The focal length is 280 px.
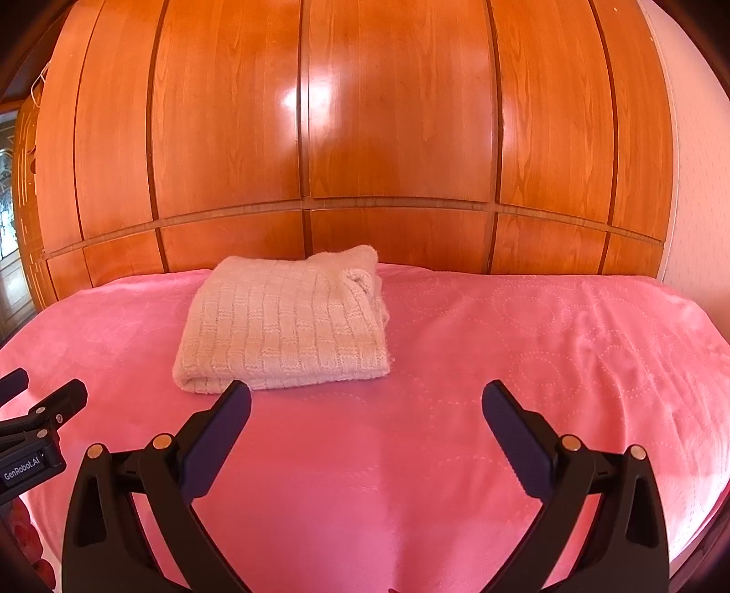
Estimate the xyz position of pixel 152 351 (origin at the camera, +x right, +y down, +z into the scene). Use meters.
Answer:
(-0.346, 0.076, 0.359)

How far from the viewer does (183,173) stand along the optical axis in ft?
1.513

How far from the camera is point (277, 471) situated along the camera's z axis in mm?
216

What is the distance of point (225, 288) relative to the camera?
0.327 metres

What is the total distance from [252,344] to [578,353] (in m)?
0.449

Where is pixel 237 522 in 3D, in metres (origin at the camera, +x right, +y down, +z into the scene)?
(-0.108, 0.185, 0.167)

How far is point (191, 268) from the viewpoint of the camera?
0.576 meters

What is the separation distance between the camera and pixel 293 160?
18.77 inches

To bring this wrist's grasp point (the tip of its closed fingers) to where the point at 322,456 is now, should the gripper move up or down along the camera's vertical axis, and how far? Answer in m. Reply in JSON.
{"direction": "down", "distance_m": 0.105}

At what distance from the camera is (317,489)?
203 mm

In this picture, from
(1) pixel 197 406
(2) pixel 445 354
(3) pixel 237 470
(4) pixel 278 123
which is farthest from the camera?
(4) pixel 278 123

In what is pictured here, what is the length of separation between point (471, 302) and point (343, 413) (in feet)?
0.967

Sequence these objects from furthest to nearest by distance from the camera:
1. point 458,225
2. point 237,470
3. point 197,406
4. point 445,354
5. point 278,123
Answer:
point 458,225, point 278,123, point 445,354, point 197,406, point 237,470

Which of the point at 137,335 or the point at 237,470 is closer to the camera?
the point at 237,470

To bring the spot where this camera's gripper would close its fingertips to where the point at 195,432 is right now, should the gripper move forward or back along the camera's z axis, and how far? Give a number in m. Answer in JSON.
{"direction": "back", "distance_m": 0.058}

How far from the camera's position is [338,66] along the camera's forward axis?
0.381 metres

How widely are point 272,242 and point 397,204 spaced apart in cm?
27.0

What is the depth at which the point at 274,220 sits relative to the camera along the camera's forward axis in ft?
1.760

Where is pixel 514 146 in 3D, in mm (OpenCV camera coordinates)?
(317, -335, 458)

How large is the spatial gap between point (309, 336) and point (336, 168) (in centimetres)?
34.9

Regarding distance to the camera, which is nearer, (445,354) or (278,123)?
(445,354)

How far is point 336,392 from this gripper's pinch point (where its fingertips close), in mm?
187

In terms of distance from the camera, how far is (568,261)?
595mm

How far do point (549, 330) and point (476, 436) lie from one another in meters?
0.247

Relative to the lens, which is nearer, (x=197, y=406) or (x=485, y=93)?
(x=197, y=406)

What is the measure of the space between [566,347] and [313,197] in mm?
522

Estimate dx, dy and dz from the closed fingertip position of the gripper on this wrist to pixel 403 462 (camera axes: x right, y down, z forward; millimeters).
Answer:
(35, 107, 96)
